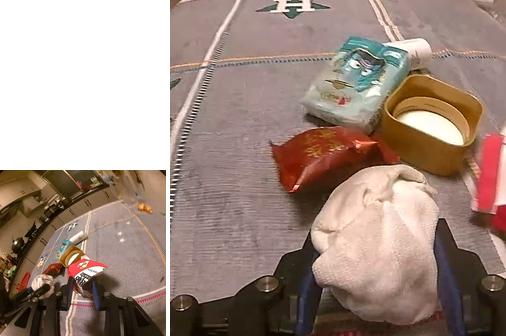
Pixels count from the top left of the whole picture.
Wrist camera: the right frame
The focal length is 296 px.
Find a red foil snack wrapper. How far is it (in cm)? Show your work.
Location: (325, 153)
Endpoints: (277, 173), (375, 137)
Size in pixels = √((375 - 277)² + (173 - 137)²) = 104 px
Actual size ≈ 5.7 cm
Distance = focal length × actual size / size in pixels = 296 × 5.7 / 104 = 16.2 cm
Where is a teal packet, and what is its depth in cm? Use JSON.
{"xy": [359, 81], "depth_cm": 20.6}
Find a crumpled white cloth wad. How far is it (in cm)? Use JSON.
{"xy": [378, 239], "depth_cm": 9.1}
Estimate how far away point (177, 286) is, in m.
0.116
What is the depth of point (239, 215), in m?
0.153
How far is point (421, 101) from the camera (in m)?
0.228
